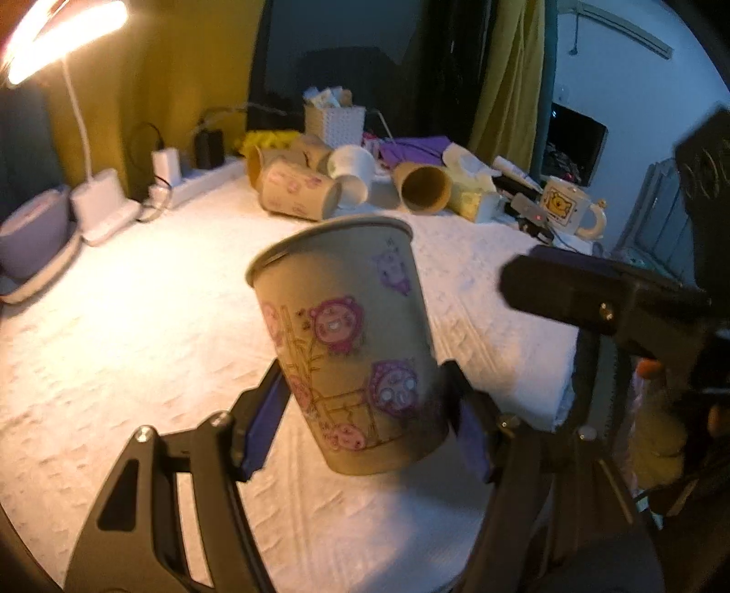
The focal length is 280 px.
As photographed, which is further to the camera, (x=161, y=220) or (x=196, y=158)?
(x=196, y=158)

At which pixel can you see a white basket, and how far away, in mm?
(335, 121), 458 mm

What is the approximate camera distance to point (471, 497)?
0.123m

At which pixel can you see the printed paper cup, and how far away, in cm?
[351, 346], 8.4 cm

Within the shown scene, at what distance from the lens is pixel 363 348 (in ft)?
0.277

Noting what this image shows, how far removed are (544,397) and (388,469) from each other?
6.56 inches

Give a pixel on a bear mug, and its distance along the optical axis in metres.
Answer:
(566, 210), 0.392 metres

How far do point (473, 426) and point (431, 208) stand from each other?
351 millimetres

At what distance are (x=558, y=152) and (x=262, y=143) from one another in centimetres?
169.1

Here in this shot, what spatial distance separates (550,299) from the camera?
0.073 meters

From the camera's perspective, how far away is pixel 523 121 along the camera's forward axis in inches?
33.06

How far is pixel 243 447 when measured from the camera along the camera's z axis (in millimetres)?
65

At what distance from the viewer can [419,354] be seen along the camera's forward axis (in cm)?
9.2

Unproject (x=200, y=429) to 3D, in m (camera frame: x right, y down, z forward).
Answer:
(-0.049, 0.040, 0.067)

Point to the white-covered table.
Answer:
(114, 346)

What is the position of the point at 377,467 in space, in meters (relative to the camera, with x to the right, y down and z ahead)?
(0.005, 0.059, 0.083)

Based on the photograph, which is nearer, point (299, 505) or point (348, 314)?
point (348, 314)

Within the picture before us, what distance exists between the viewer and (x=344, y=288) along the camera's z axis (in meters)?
0.085

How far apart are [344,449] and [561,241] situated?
48.2 cm

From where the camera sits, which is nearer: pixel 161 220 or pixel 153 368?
pixel 153 368

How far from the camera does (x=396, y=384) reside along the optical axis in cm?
8.5

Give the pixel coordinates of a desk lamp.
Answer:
(59,32)
